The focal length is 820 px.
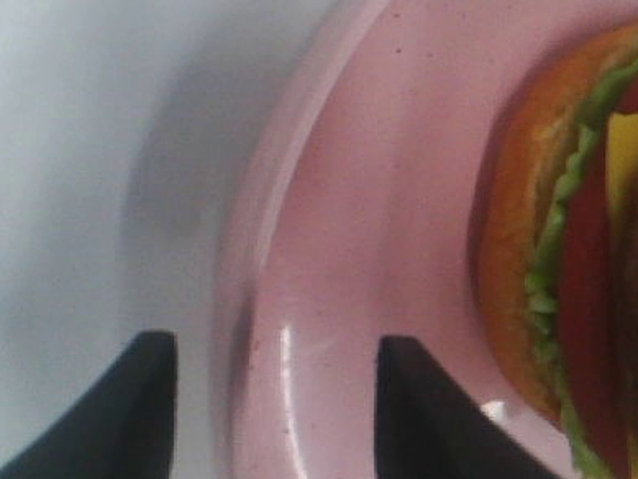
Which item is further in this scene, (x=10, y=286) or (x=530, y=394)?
(x=530, y=394)

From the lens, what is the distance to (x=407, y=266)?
0.176 meters

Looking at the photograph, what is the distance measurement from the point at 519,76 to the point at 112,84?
90 mm

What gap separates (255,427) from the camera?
0.164m

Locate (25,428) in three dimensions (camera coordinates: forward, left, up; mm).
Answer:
(148, 52, -34)

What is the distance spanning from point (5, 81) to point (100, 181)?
0.024 metres

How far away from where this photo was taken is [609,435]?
153mm

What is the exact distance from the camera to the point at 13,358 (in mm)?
145

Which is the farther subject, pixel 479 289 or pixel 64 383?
pixel 479 289

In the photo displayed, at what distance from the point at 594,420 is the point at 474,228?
0.157 feet

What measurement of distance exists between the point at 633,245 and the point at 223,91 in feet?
0.260

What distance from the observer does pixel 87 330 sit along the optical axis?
15.0 centimetres

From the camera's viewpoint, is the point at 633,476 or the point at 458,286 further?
the point at 458,286

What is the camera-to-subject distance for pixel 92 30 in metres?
0.142

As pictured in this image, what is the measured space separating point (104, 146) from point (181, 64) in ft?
0.069

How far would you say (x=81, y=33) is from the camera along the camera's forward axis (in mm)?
141

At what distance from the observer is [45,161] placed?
5.58 inches

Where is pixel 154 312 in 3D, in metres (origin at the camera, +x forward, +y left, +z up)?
(0.156, 0.031, -0.014)

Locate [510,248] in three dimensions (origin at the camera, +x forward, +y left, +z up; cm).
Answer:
(16.8, -3.9, -0.2)

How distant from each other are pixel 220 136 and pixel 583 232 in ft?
0.230

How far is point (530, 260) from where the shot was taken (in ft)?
0.536
